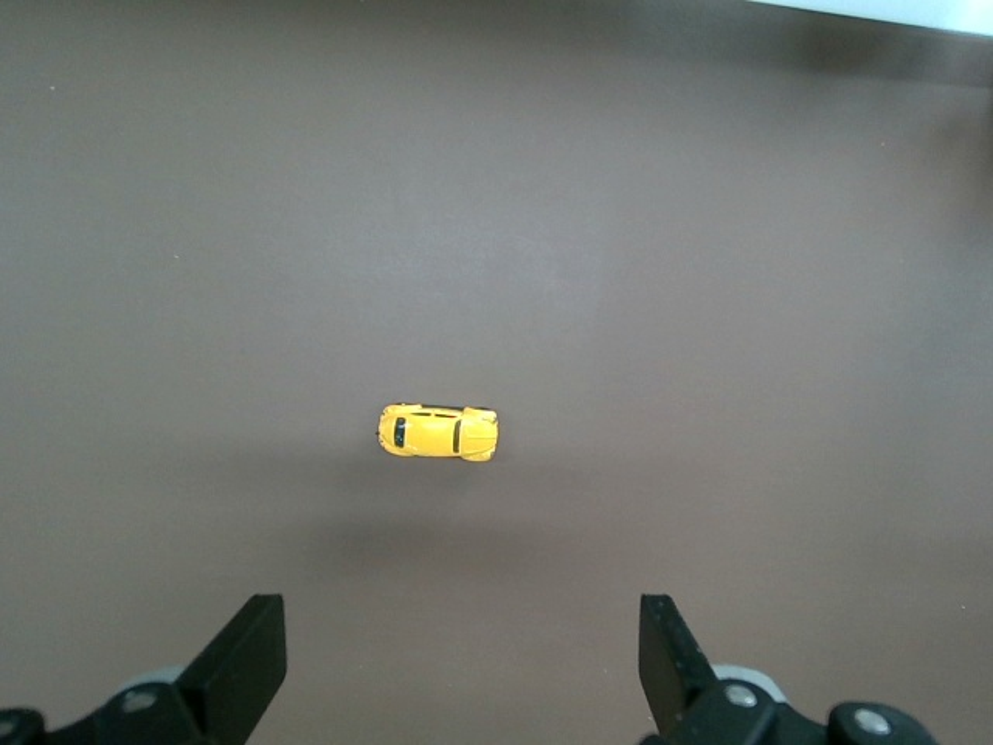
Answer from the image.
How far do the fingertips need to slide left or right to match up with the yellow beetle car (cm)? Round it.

left by 6

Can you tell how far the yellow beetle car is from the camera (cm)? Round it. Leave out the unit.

53

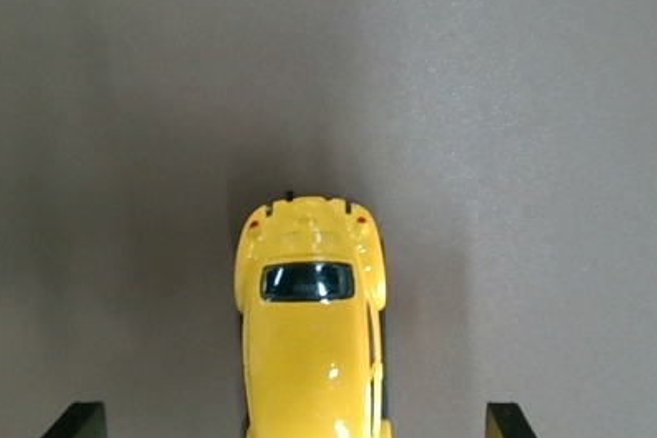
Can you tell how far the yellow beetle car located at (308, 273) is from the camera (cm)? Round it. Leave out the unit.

19

